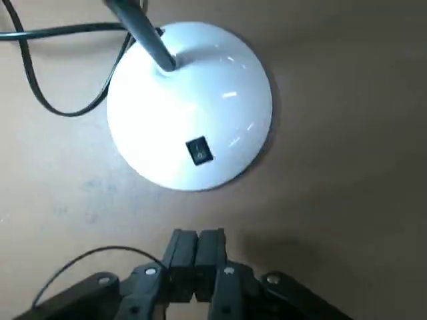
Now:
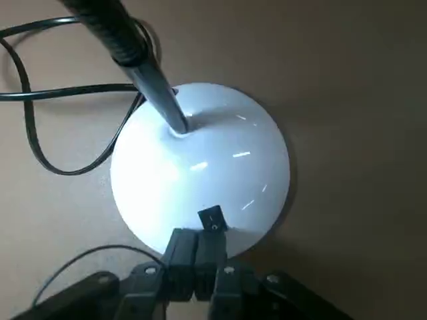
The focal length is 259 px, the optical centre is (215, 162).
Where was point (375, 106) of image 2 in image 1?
[359, 41]
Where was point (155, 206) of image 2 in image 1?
[148, 141]
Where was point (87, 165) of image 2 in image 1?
[85, 107]
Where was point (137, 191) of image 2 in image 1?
[132, 128]
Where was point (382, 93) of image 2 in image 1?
[367, 28]
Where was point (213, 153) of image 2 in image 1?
[199, 89]
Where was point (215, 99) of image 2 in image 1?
[200, 37]
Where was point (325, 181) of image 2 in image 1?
[307, 117]
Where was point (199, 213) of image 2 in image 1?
[187, 144]
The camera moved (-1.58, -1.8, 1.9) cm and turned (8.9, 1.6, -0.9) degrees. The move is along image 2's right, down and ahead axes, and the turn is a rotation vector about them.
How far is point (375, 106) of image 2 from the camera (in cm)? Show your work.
In image 1: (359, 41)
Lens distortion: small
Corrected for the turn = (359, 41) rotated by (-8.9, -1.6, 0.9) degrees = (343, 90)
Shift in x = 343 - 375 = -32 px
Pixels from centre = 343 - 215 = 128 px
Depth = (focal length · move right - pixels from centre · move ahead) / shift = (259 · (-1.58) - 128 · 1.9) / (-32) = (-409.22 - 243.2) / (-32) = -652.42 / (-32) = 20.4 cm
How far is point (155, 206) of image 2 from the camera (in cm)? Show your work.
In image 1: (148, 141)
Lens distortion: small
Corrected for the turn = (148, 141) rotated by (-8.9, -1.6, 0.9) degrees = (140, 180)
Shift in y = 180 - 206 = -26 px
Pixels from centre = 180 - 162 = 18 px
Depth = (focal length · move down - pixels from centre · move ahead) / shift = (259 · (-1.8) - 18 · 1.9) / (-26) = (-466.2 - 34.2) / (-26) = -500.4 / (-26) = 19.2 cm
